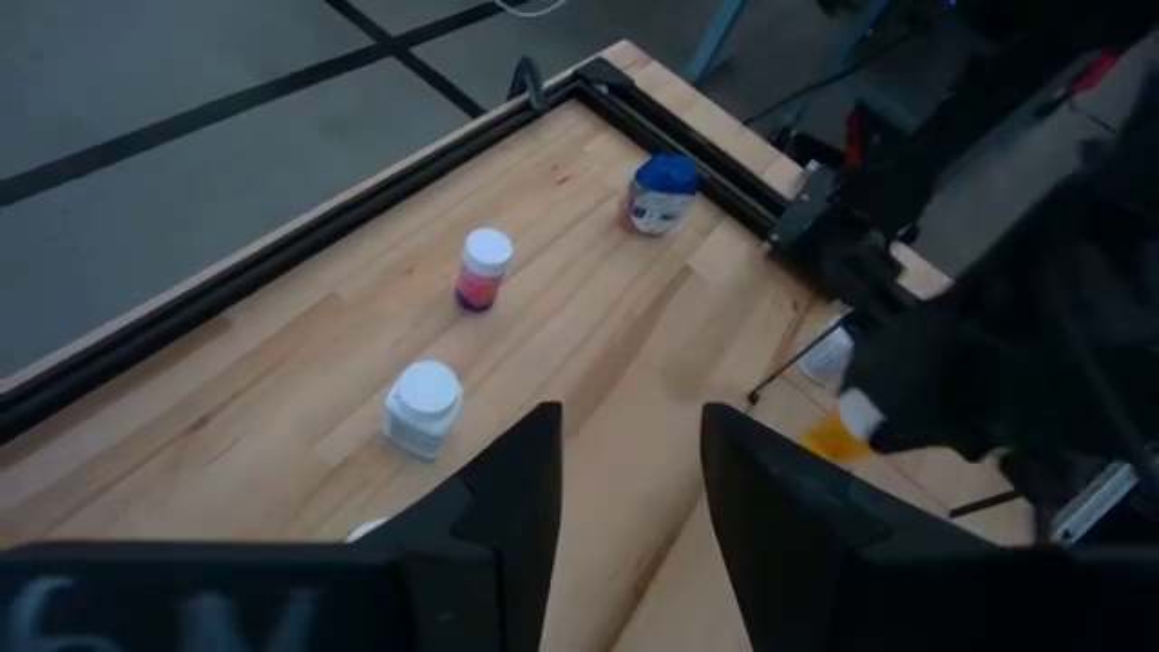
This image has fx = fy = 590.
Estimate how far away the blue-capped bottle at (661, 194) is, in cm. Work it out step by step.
Physical size ≈ 8.9 cm
Edges: (648, 235), (674, 156)
Apparent size = √((674 - 648)² + (235 - 156)²) = 83 px
Depth = focal length · physical size / apparent size = 590 · 8.9 / 83 = 63.3 cm
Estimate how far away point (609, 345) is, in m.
0.566
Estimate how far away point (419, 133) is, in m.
1.884
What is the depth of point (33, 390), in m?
0.379
